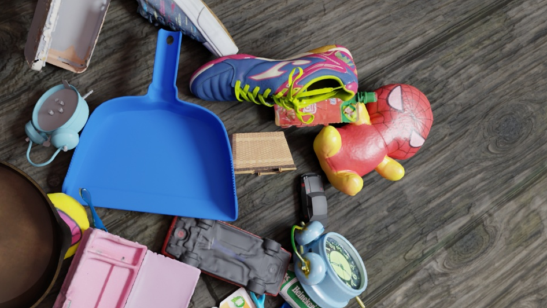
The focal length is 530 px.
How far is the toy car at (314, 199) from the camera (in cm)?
85.5
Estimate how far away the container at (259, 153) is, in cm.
80.6
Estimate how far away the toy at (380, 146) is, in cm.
86.1
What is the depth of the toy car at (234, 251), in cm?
78.9
